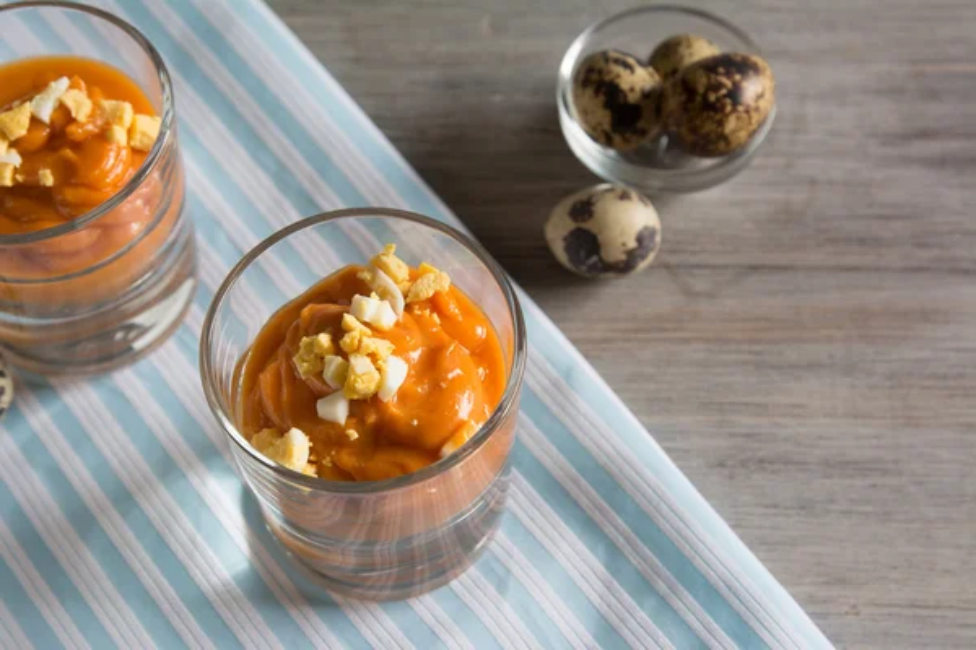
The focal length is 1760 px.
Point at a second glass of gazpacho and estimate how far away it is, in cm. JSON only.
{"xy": [370, 394], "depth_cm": 40.7}
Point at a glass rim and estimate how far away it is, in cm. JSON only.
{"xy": [405, 478], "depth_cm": 39.1}
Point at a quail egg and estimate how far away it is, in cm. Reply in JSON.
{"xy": [604, 231], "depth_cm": 49.9}
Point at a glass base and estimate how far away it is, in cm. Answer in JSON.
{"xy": [399, 554], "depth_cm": 43.9}
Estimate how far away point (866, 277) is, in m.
0.525
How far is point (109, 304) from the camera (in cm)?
48.2
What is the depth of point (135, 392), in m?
0.488
